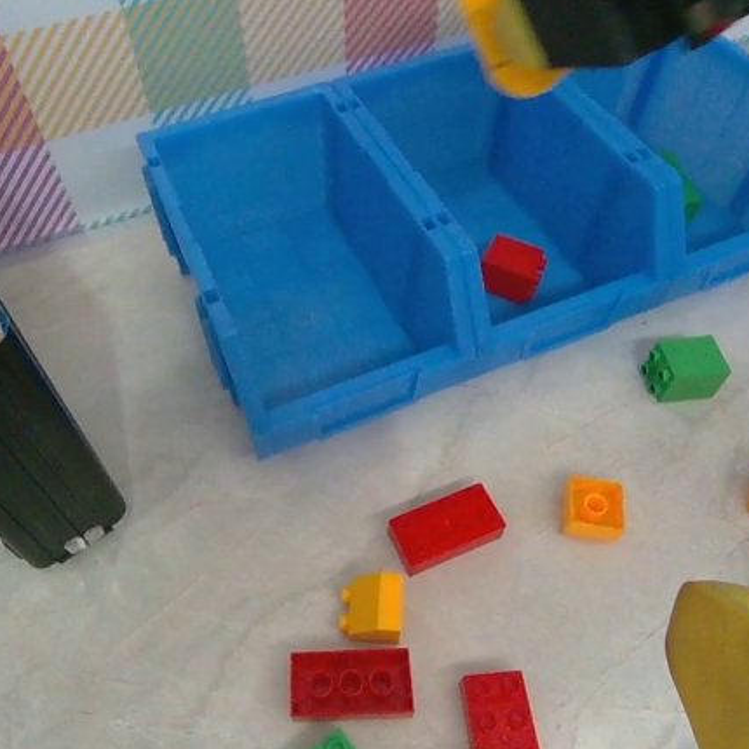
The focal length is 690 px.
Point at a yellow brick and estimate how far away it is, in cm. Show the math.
Position in the image: (373, 598)
Edge pixels: (370, 640), (374, 574)
Apparent span = √((374 − 370)² + (640 − 574)²) = 66 px
True span ≈ 3.5 cm
Depth = focal length × true span / apparent span = 690 × 3.5 / 66 = 36.6 cm
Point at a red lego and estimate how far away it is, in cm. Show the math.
Position in the image: (458, 523)
Edge pixels: (397, 548), (495, 508)
Apparent span = √((495 − 397)² + (548 − 508)²) = 106 px
True span ≈ 6.5 cm
Depth = focal length × true span / apparent span = 690 × 6.5 / 106 = 42.3 cm
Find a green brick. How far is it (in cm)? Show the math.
Position in the image: (683, 370)
Edge pixels: (682, 337), (689, 400)
Apparent span = √((689 − 682)² + (400 − 337)²) = 63 px
True span ≈ 4.3 cm
Depth = focal length × true span / apparent span = 690 × 4.3 / 63 = 47.1 cm
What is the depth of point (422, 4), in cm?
58.1
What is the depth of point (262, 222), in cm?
58.1
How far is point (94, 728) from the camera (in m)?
0.369
